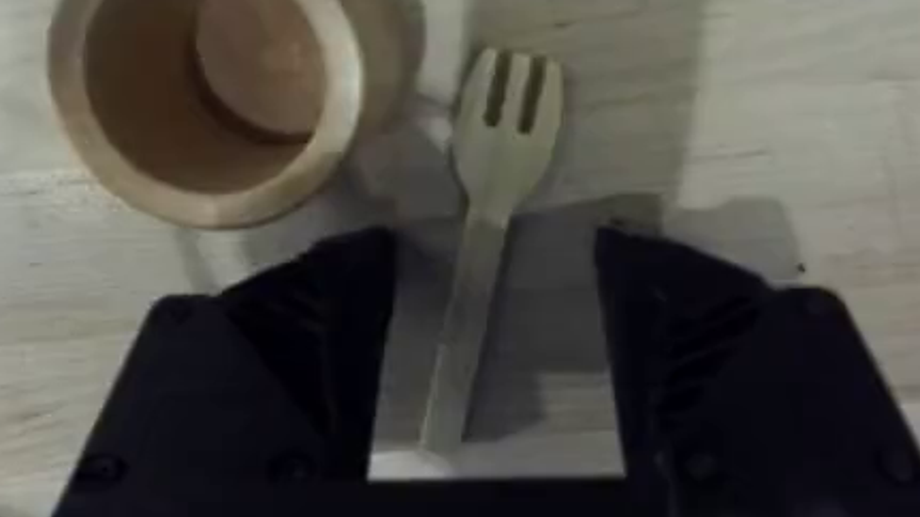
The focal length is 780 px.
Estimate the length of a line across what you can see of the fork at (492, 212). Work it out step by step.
Real span ~ 11.2 cm
Edge pixels: (451, 452), (521, 52)
Apparent span = sqrt((521 - 451)**2 + (452 - 52)**2) = 406 px
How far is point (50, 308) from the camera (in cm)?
21.6
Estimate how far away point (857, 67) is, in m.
0.196
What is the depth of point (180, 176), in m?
0.152
